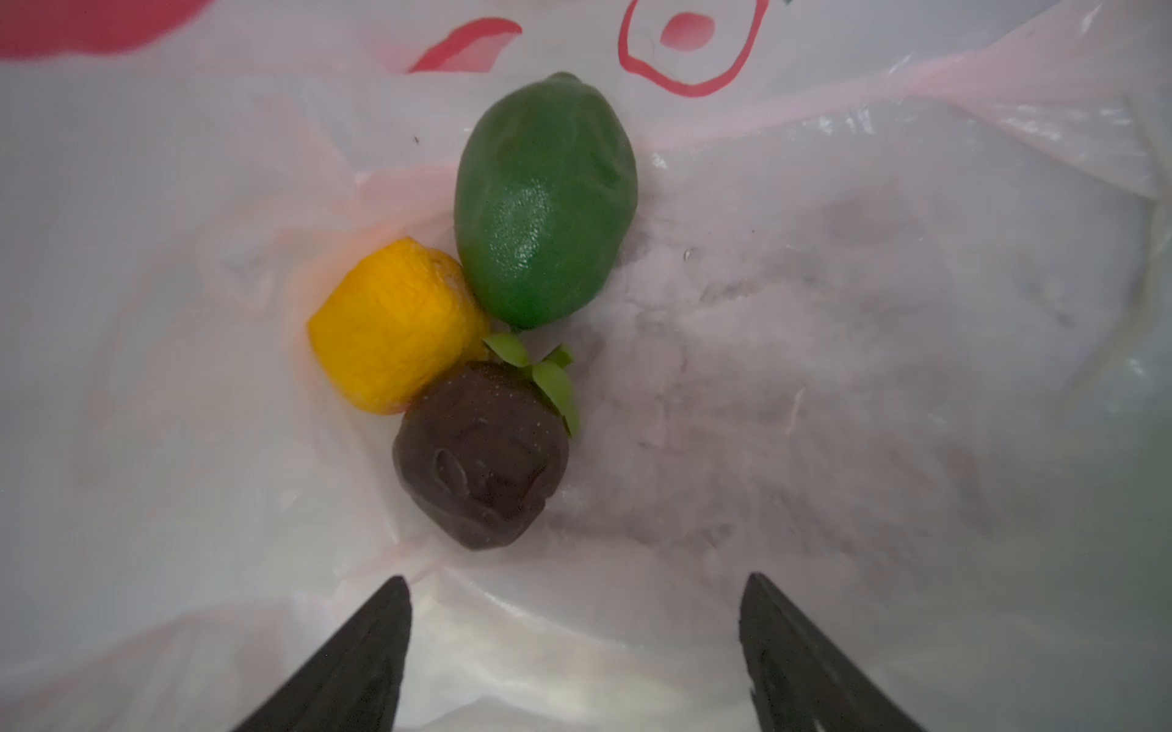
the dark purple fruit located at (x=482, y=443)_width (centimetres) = 5.5
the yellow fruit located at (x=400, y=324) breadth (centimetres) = 5.7
